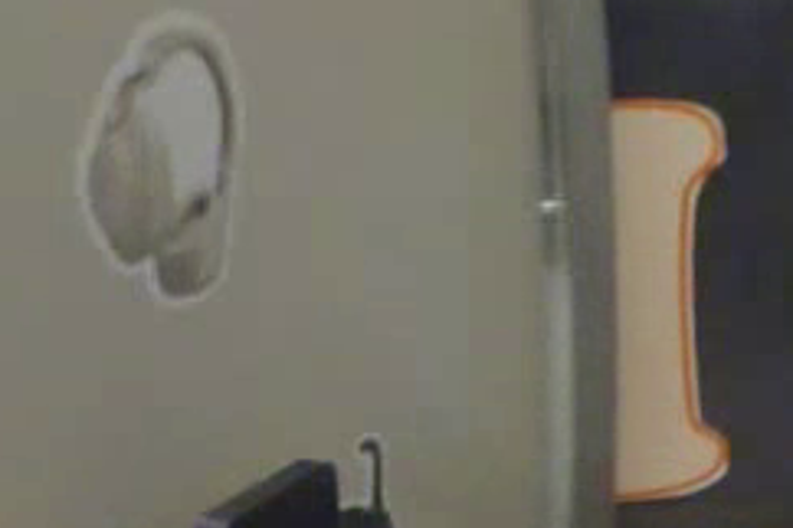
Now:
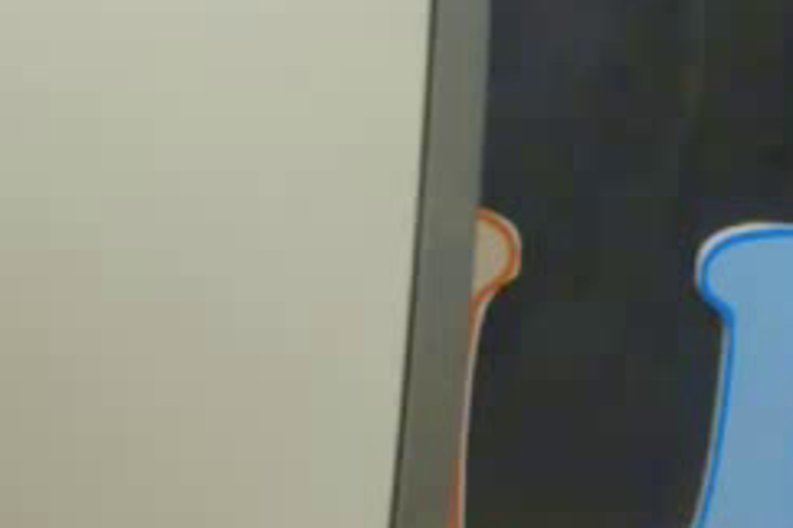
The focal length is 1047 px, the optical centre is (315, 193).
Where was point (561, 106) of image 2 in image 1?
out of view
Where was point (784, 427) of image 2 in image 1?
out of view
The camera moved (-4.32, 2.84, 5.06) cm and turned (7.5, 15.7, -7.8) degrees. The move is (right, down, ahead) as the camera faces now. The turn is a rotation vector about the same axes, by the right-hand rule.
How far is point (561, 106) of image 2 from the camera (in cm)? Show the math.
In image 1: out of view, so can't triangulate
Depth ≈ 61.7 cm
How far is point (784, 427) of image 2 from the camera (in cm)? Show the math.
In image 1: out of view, so can't triangulate
Depth ≈ 63.7 cm
